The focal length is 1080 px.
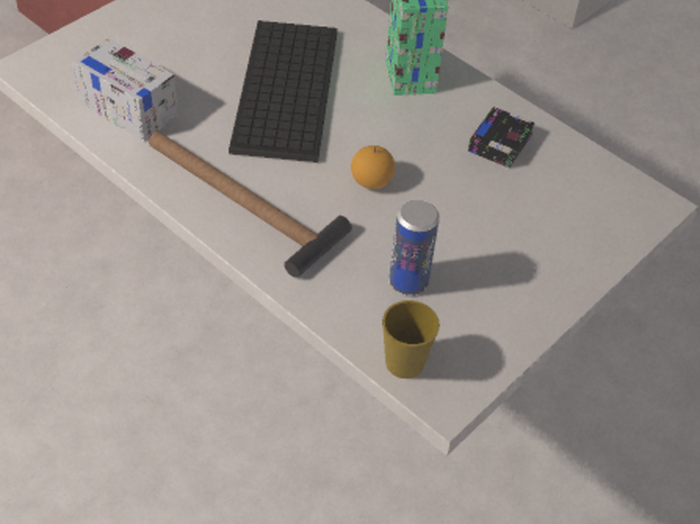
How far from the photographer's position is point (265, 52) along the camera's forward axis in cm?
170.6

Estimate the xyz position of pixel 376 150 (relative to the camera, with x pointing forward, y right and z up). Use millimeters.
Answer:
(1516, 37, 155)

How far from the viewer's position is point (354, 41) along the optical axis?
176.0cm

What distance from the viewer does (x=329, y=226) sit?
1.464 m

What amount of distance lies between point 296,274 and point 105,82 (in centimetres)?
40.7

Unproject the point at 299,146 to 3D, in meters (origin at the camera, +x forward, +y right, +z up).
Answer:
(1.573, -0.073, 0.168)

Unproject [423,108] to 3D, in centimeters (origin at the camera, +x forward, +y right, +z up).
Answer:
(166.4, 11.3, 23.5)

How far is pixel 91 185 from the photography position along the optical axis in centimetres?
248.5

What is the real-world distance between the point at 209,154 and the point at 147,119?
99 millimetres

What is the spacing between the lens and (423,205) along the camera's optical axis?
4.421 ft

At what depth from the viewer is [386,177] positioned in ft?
4.972

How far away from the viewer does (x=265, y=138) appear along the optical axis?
1.579 meters

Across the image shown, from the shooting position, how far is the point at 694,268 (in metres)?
2.415

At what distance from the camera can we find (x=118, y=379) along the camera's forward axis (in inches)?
84.60
